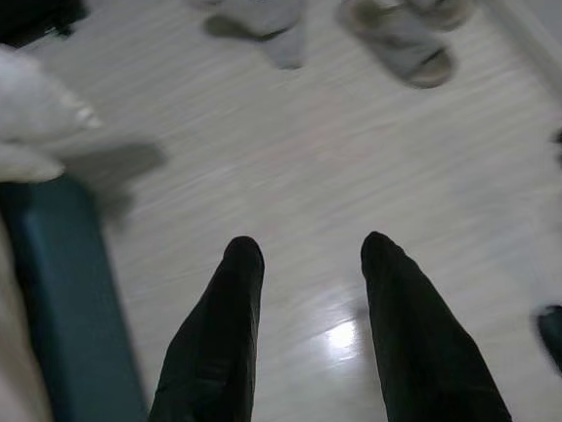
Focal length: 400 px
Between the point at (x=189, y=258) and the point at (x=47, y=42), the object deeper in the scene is the point at (x=47, y=42).
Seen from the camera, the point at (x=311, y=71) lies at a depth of 83.3 cm.
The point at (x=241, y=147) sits 82.8 cm from the camera.
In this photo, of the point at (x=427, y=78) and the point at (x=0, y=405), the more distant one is the point at (x=427, y=78).
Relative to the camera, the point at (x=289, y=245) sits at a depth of 74.8 cm.
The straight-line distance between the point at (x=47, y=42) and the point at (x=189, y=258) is 67.1 cm.
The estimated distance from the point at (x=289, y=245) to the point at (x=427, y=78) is 41.0 cm.
